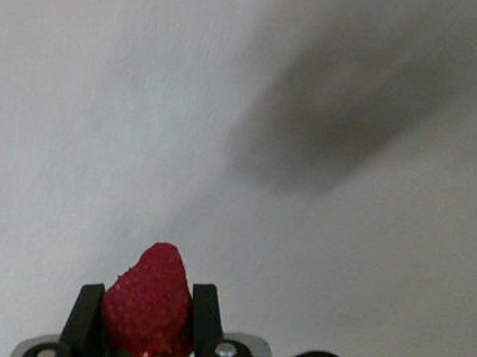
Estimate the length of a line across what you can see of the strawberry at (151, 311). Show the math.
Actual span: about 2.6 cm
Endpoints: (101, 311), (191, 311)
Span in the image = 191 - 101 = 90 px
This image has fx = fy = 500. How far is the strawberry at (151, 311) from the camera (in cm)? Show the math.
Depth = focal length * actual span / span in the image = 500 * 2.6 / 90 = 14.4 cm
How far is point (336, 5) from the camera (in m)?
0.162
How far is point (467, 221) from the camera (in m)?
0.178
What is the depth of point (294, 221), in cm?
20.1
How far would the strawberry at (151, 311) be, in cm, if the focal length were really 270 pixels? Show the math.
Depth = focal length * actual span / span in the image = 270 * 2.6 / 90 = 7.8 cm
